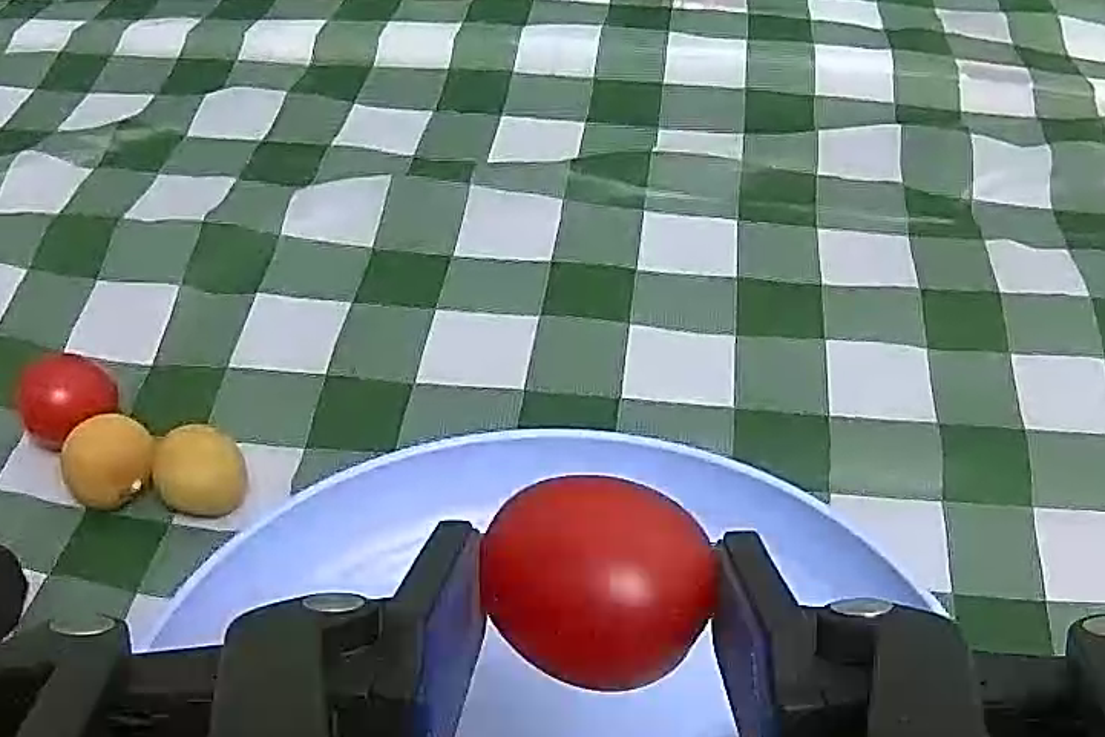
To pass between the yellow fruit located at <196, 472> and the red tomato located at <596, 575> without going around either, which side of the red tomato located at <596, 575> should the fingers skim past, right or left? Left.
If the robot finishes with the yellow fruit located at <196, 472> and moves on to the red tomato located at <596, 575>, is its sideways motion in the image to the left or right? Right.
